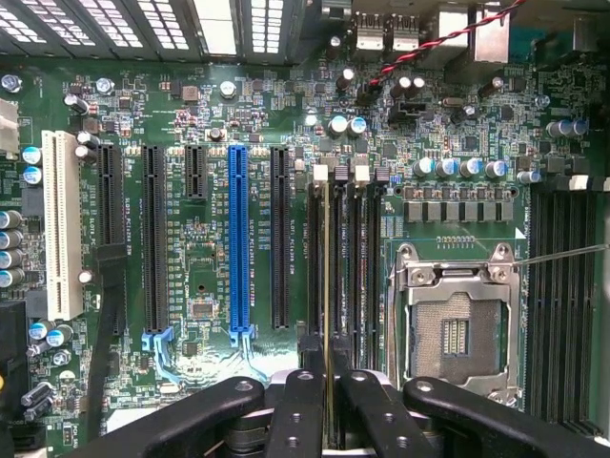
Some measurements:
Distance of the socket @ <456, 328> from the lens in cm?
About 20.7 centimeters.

Distance of the board @ <206, 276> from the lens in cm?
About 19.3 centimeters.

Distance of the surface at <89, 159> from the lens in cm?
About 17.8 centimeters.

Distance of the surface at <60, 301> from the lens in cm?
About 17.3 centimeters.

Distance of the surface at <132, 31> from the lens in cm?
About 15.6 centimeters.

Distance of the surface at <366, 251> from the lens in cm?
About 20.1 centimeters.

Please report the distance between the lens and the surface at <118, 148>. Measure in cm.
About 18.2 centimeters.

the camera and the surface at <115, 360> less than 32 centimeters apart?
Yep.

